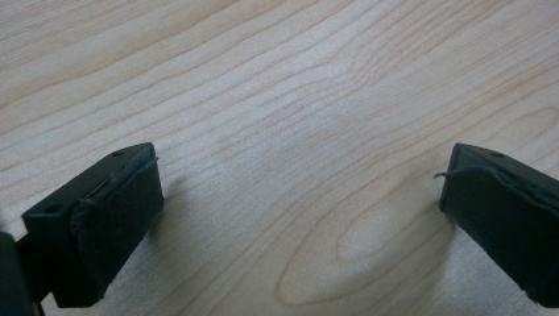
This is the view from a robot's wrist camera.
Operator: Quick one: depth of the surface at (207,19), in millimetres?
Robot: About 131mm
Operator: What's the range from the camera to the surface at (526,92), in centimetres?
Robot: About 11.6cm
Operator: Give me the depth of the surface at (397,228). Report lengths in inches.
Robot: About 3.7in
